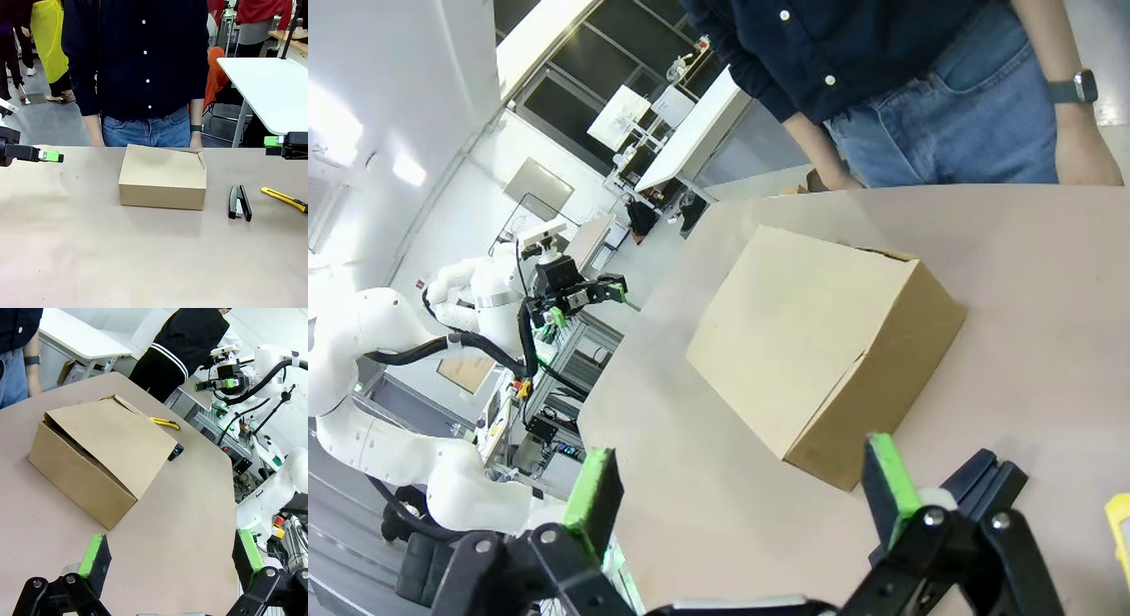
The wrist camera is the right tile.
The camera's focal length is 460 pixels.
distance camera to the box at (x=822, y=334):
37.2 cm
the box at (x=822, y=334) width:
18.1 cm
